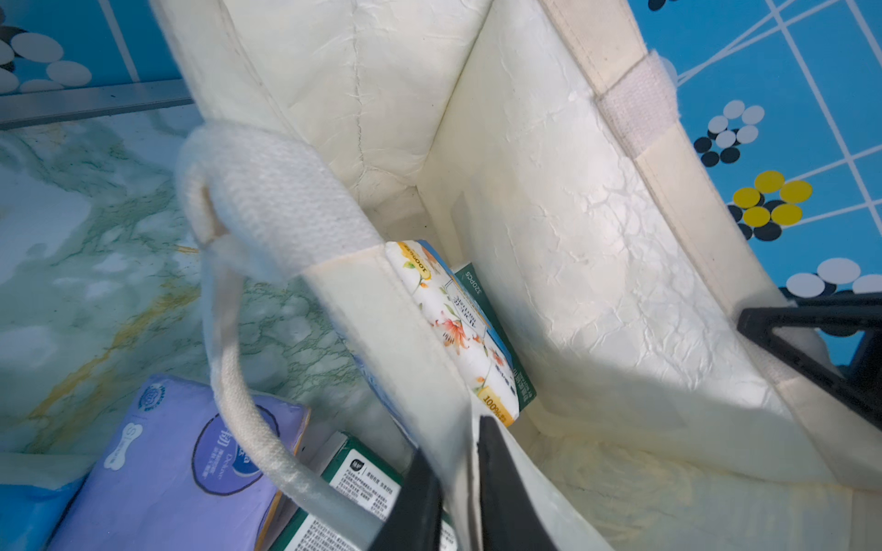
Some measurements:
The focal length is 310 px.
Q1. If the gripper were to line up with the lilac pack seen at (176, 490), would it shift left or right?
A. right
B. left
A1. B

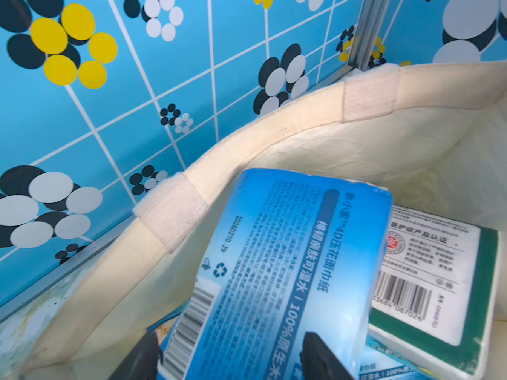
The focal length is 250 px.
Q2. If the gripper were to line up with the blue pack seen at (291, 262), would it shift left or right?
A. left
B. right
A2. B

